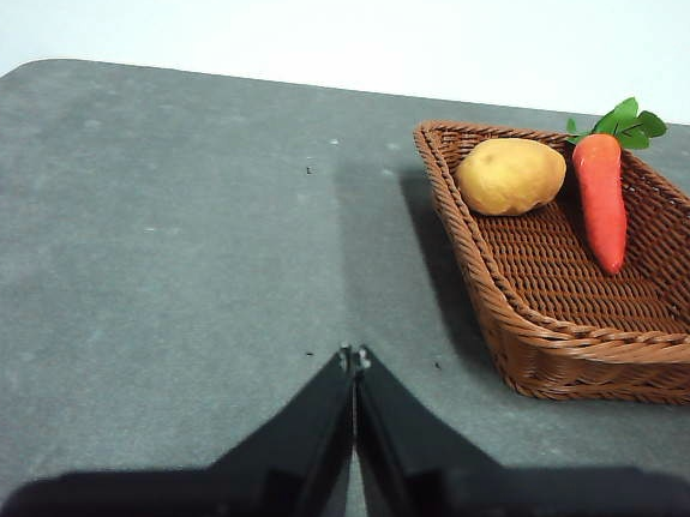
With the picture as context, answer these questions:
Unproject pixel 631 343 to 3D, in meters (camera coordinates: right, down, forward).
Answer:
(0.131, 0.039, 0.247)

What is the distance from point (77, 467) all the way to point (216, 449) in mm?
57

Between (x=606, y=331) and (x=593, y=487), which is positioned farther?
(x=606, y=331)

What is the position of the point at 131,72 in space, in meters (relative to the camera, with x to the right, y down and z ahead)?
(-0.266, -0.232, 0.685)

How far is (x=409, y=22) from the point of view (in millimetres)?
697

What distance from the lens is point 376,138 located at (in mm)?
602

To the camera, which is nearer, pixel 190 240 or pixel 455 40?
pixel 190 240

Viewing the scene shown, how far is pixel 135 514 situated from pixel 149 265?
32.2cm

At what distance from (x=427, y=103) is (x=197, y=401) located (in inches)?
22.73

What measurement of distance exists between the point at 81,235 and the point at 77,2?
0.421 m

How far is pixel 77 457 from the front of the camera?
238mm

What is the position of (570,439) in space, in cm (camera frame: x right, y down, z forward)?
(11.5, 9.3, 27.9)

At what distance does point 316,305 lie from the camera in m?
0.345

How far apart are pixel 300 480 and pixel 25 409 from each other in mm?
233

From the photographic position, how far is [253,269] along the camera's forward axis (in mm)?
368

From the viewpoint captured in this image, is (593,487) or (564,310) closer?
(593,487)

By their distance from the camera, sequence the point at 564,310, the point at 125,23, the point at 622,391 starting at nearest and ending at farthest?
the point at 622,391 → the point at 564,310 → the point at 125,23

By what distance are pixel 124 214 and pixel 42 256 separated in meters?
0.068

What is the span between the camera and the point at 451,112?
0.722m

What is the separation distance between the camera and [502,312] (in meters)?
0.258

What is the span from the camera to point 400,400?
101 mm

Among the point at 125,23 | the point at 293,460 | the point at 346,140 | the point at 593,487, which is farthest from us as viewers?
the point at 125,23

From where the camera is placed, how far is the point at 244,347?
1.003ft
